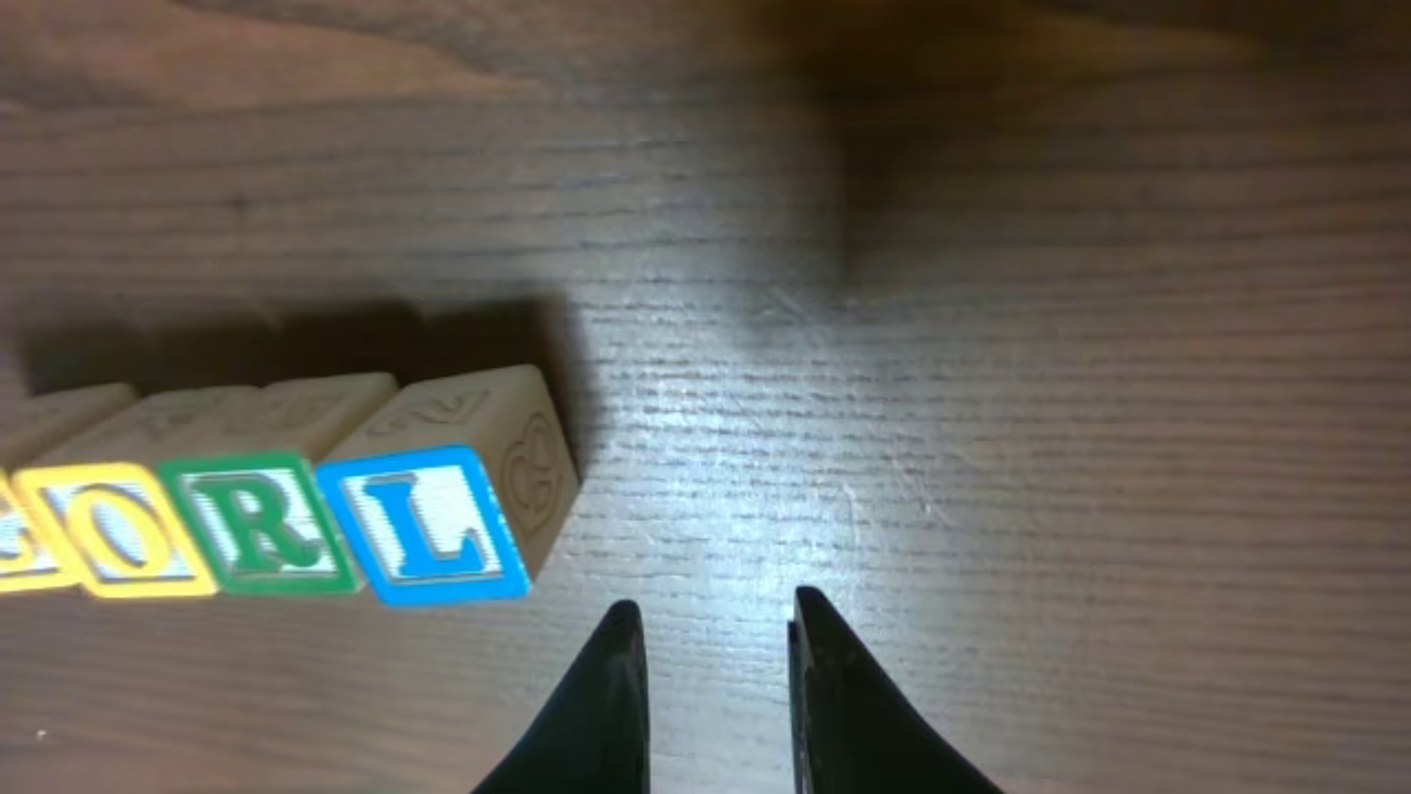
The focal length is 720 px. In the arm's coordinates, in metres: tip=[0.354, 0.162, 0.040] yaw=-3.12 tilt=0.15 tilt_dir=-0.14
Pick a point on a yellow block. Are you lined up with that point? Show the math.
Yellow block: at (95, 503)
Spot straight below the gripper: (737, 473)
Offset right in the image ≈ -0.111 m
Offset up in the image ≈ 0.001 m
Image right, in the arm's axes = (cos(yaw), sin(yaw)) = (cos(-3.12), sin(-3.12)) = (-1.000, -0.022)
Image up, in the arm's axes = (-sin(yaw), cos(yaw)) = (0.022, -1.000)
Move = offset right × image right + offset up × image up = -0.111 × (-1.000, -0.022) + 0.001 × (0.022, -1.000) = (0.111, 0.001) m
New position = tip + move = (0.354, 0.162) + (0.111, 0.001) = (0.465, 0.163) m
Length of the move = √(0.111² + 0.001²) = 0.111 m
Lined up (within 0.02 m)? 0.111 ≥ 0.02, so no
